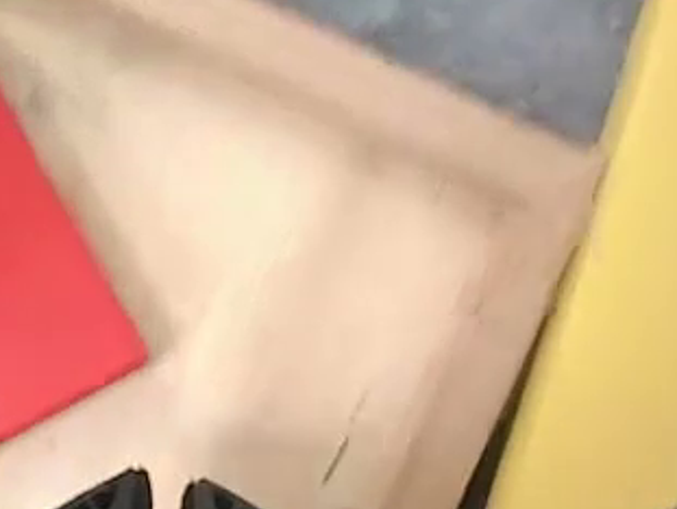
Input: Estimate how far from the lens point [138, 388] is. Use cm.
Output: That's 14.4 cm.
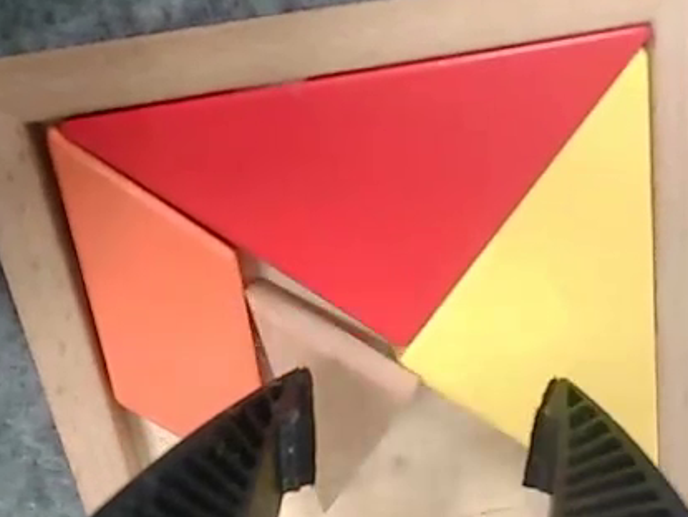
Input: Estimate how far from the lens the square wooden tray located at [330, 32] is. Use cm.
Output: That's 12.2 cm.
